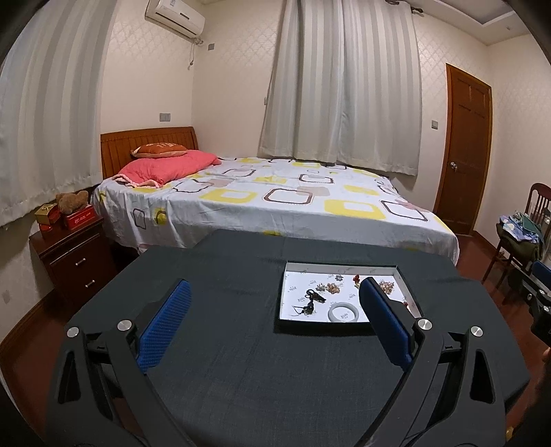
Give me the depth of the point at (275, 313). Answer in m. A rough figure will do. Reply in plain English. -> The camera is separated from the point at (275, 313) by 0.4 m.
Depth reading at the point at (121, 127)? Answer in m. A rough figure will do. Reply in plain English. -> Along the camera's viewing axis, the point at (121, 127) is 1.3 m out.
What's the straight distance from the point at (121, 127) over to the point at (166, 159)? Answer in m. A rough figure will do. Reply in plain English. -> A straight line from the point at (121, 127) to the point at (166, 159) would be 0.6 m long.
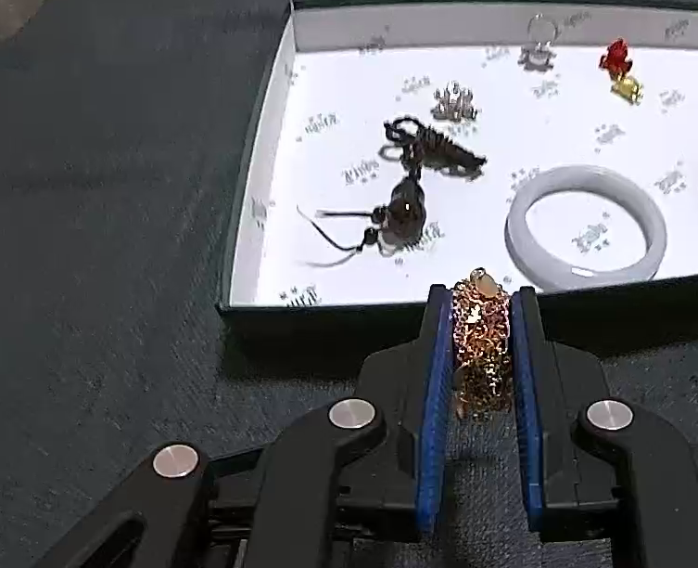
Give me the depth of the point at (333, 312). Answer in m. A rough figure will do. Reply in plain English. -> The camera is separated from the point at (333, 312) by 0.2 m.
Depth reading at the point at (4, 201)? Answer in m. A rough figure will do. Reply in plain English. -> Along the camera's viewing axis, the point at (4, 201) is 0.3 m out.
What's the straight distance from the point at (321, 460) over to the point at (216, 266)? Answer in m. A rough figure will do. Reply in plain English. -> A straight line from the point at (321, 460) to the point at (216, 266) would be 0.2 m long.
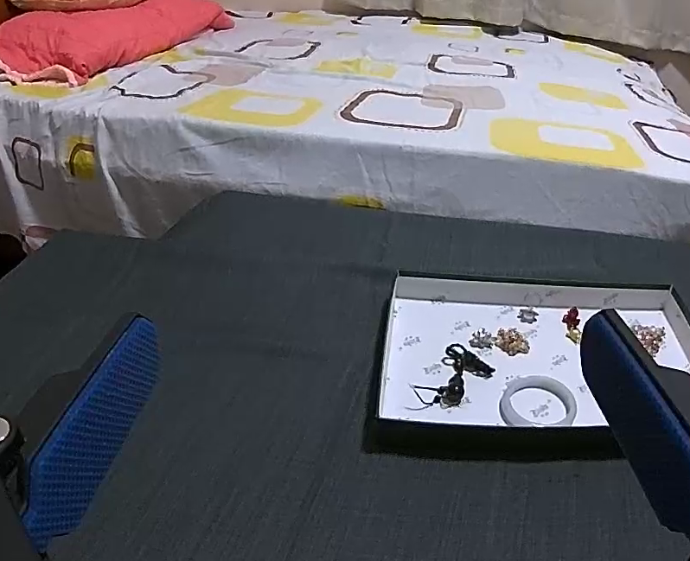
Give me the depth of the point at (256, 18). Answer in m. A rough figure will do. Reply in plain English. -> The camera is separated from the point at (256, 18) by 1.9 m.
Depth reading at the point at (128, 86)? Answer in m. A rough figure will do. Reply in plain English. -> Along the camera's viewing axis, the point at (128, 86) is 1.1 m out.
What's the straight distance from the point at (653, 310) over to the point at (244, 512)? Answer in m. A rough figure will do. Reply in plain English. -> A straight line from the point at (653, 310) to the point at (244, 512) would be 0.5 m long.
